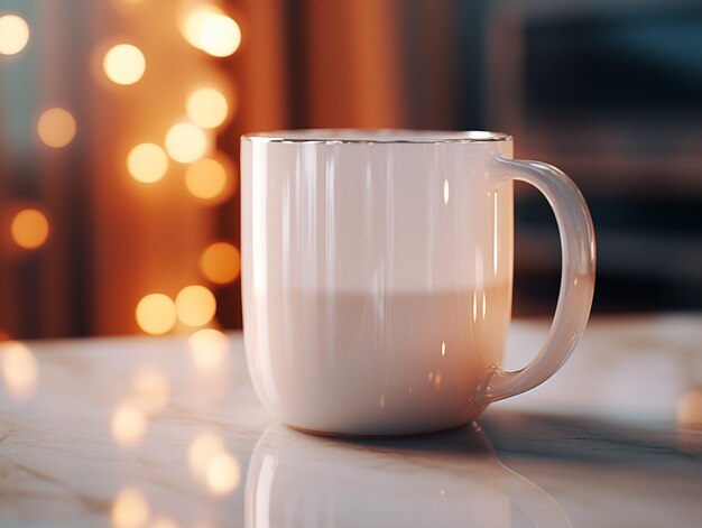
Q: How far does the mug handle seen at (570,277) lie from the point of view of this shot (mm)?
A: 508 millimeters
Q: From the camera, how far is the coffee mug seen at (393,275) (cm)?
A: 50.3 centimeters
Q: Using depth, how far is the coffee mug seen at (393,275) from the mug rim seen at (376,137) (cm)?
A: 8.6 centimeters
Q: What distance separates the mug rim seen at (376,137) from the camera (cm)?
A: 57.4 centimeters
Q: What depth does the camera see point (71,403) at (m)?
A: 0.575 meters
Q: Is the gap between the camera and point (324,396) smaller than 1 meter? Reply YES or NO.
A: YES
